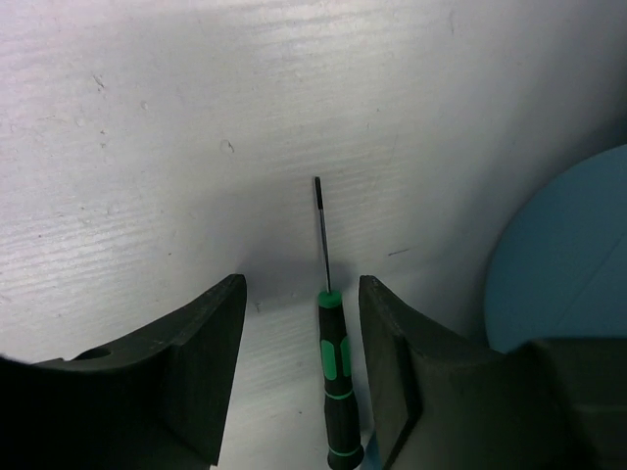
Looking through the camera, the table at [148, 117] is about 116 mm away.
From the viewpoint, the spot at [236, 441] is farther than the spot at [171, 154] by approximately 59 mm.
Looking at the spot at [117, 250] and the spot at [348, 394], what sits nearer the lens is the spot at [117, 250].
